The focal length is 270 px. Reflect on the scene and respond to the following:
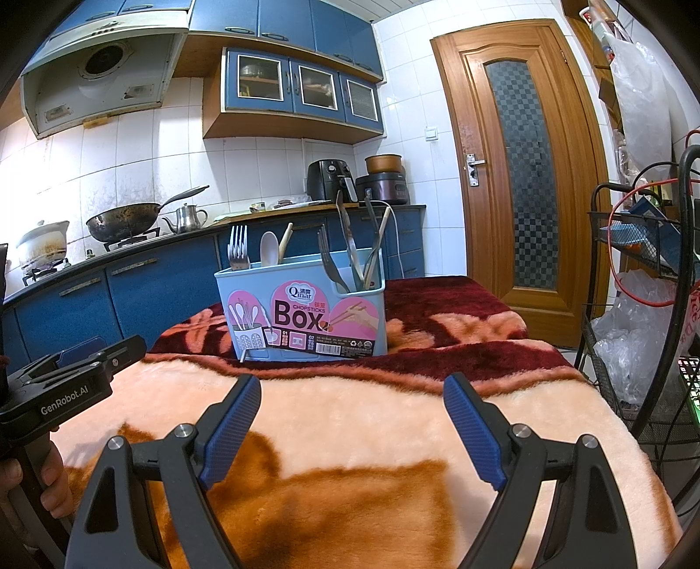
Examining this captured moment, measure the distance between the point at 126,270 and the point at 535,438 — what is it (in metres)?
0.870

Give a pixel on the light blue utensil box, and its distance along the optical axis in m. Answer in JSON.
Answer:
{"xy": [302, 307], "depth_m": 0.270}

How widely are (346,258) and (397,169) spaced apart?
1.389m

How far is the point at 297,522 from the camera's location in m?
0.106

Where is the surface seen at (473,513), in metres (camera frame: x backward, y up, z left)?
(-0.096, -0.108, -0.063)

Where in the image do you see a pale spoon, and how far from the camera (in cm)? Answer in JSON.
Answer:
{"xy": [269, 247], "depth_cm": 30.7}

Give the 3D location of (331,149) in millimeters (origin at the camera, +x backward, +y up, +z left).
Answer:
(-1611, 1055, 133)

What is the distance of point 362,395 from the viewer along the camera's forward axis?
217 mm

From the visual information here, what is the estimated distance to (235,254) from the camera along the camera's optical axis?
12.15 inches

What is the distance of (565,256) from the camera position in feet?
3.354

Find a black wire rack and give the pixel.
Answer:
(648, 307)

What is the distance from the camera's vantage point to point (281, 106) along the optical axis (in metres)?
0.997

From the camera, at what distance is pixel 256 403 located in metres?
0.107

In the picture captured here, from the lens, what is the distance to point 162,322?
2.184ft

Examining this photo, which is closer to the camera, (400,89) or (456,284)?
(456,284)

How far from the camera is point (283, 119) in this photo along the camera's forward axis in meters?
1.086

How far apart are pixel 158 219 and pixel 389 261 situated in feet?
3.891

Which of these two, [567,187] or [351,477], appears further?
[567,187]

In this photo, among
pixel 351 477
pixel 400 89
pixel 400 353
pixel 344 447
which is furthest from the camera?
pixel 400 89

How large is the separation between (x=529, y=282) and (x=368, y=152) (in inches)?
53.48
